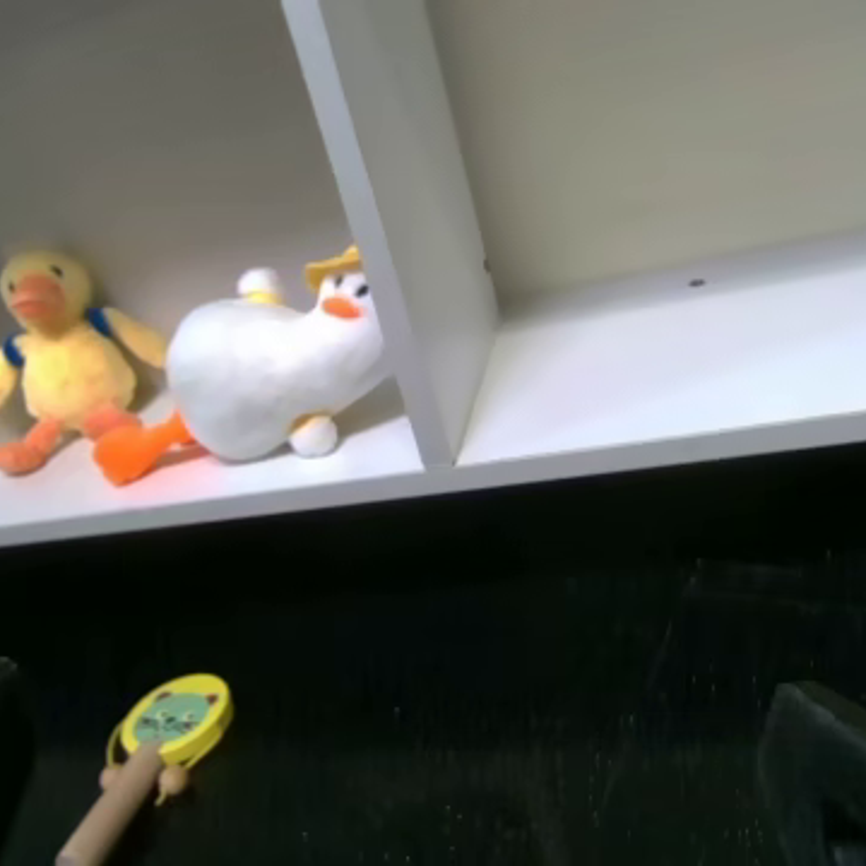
If a line-scan sensor read this frame column by column starting from the right edge, which would it capture first, the yellow plush duck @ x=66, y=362 or the white goose plush?
[1] the yellow plush duck
[2] the white goose plush
-> 2
Drawing a vertical line through the white goose plush, how many of the yellow plush duck and the white goose plush lie strictly to its left in the picture: none or one?
[1] one
[2] none
-> 1
